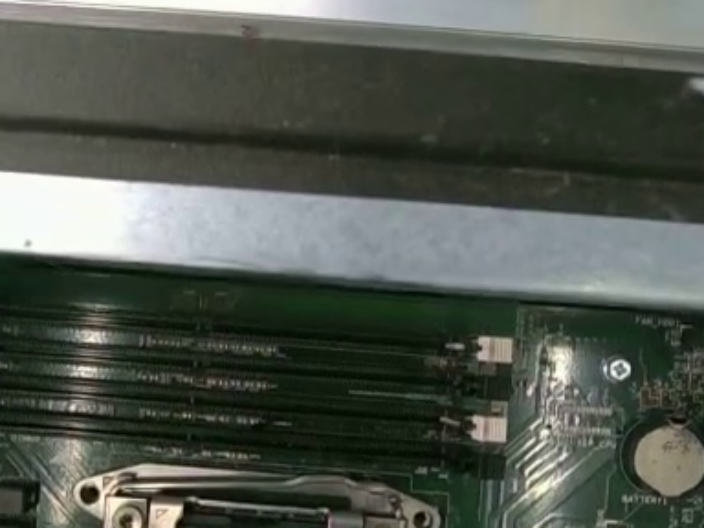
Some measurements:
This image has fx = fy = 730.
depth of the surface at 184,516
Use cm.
19.3 cm

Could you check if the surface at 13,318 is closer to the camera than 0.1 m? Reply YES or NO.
NO

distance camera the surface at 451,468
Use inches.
8.1 in

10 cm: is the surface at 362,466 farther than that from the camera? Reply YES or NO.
YES

